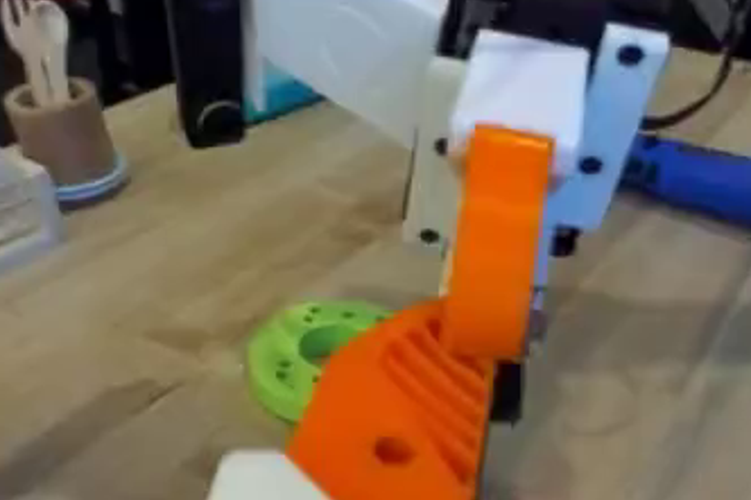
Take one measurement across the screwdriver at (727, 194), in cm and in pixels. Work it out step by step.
Actual size ≈ 4.3 cm
Opposite edges: (721, 218), (738, 157)
Size in the image = √((738 − 721)² + (218 − 157)²) = 63 px
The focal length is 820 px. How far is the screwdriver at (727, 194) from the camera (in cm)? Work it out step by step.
Depth = focal length × actual size / size in the image = 820 × 4.3 / 63 = 56.0 cm
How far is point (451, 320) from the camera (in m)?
0.180
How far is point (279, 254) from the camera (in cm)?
53.5
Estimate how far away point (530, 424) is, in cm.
41.8
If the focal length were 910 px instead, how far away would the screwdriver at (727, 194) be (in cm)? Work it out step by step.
Depth = focal length × actual size / size in the image = 910 × 4.3 / 63 = 62.1 cm
